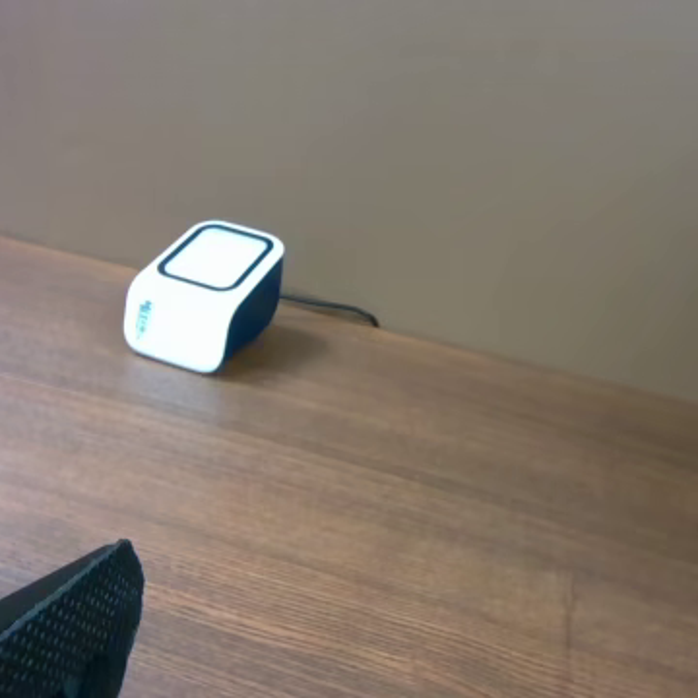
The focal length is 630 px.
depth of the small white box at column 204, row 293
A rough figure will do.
roughly 19 in
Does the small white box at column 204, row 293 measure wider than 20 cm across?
no
